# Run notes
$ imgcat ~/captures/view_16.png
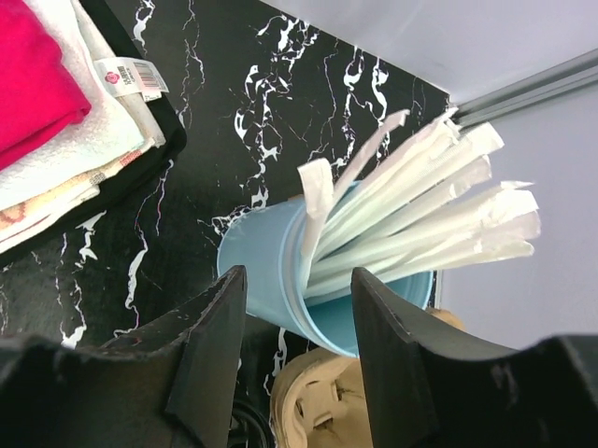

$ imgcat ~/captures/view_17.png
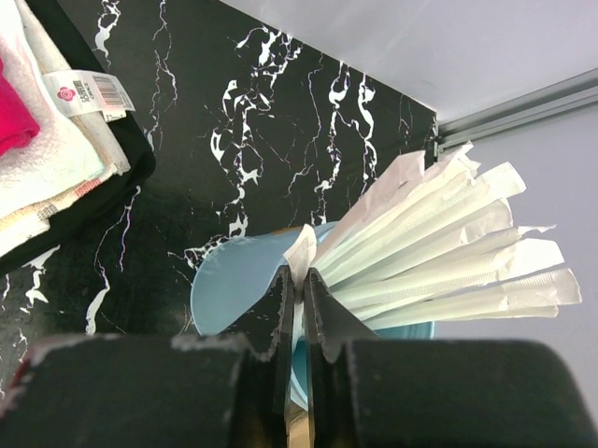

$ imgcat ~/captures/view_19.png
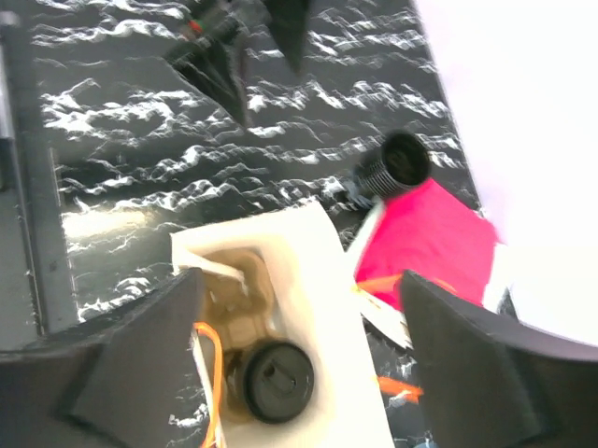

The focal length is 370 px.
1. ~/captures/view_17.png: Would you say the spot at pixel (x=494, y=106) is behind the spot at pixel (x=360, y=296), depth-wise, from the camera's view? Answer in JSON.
{"value": true}
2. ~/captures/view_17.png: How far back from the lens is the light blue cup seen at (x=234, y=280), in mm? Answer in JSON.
{"value_mm": 244}
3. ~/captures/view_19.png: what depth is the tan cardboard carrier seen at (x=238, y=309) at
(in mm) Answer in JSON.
{"value_mm": 498}
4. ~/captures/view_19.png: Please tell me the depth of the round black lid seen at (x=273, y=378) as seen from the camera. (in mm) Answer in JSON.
{"value_mm": 389}
